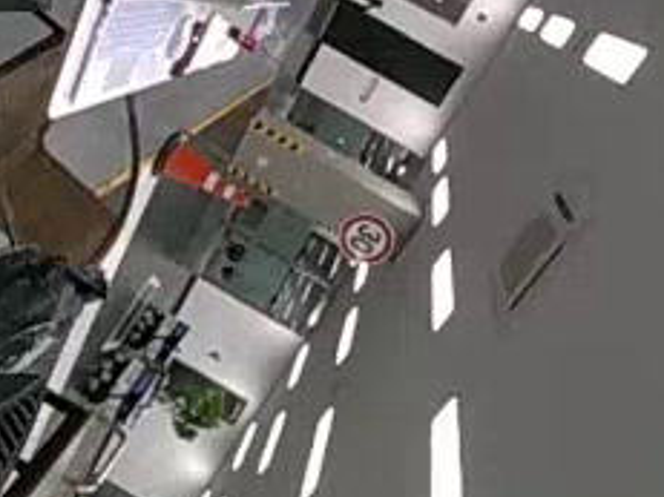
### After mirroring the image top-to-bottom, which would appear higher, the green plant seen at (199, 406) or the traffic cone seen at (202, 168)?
the green plant

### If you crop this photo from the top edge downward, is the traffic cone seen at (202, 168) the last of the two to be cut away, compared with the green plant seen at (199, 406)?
no

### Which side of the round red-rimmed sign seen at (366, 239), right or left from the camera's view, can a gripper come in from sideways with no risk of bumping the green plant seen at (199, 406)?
right

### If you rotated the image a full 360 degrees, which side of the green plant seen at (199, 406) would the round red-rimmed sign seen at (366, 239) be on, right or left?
right

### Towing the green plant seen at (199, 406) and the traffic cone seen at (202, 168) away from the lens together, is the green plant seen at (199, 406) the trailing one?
no

